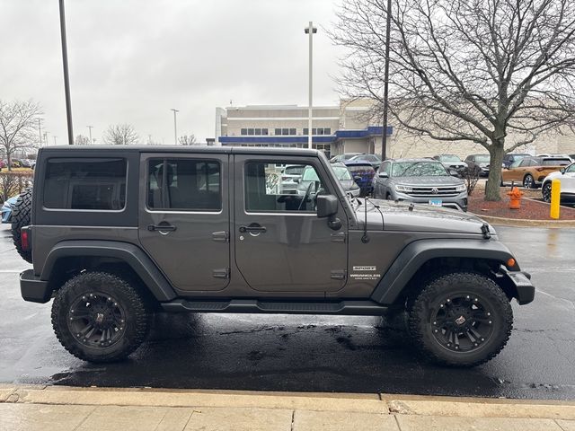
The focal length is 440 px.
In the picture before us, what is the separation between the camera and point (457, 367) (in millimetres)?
3682

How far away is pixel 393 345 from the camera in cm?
425

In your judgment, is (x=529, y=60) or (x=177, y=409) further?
(x=529, y=60)

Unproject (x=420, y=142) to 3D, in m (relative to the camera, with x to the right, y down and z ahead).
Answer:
(13.46, -7.39, 44.31)

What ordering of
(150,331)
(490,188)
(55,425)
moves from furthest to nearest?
(490,188) > (150,331) > (55,425)

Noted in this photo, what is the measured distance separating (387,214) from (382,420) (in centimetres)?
173

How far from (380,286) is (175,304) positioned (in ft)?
5.81

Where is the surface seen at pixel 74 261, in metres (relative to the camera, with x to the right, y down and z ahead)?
(-1.88, 0.41, 3.87)

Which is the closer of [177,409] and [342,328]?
[177,409]

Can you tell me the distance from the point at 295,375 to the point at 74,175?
2.54 meters

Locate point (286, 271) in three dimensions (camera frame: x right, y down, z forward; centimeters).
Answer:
(-1, 48, 374)

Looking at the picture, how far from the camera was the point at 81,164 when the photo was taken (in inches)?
149

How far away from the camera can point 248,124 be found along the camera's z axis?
57688 mm

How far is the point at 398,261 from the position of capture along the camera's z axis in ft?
12.0

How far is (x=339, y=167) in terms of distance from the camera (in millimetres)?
13961

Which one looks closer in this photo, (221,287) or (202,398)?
(202,398)

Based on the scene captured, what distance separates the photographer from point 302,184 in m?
3.84

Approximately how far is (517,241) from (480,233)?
6.52m

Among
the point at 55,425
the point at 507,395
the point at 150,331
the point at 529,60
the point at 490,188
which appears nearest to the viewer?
the point at 55,425

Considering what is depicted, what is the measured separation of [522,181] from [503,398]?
66.8ft

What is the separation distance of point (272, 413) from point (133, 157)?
2.33 meters

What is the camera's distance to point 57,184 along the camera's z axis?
377 centimetres

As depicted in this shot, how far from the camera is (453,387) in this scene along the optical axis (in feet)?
11.2
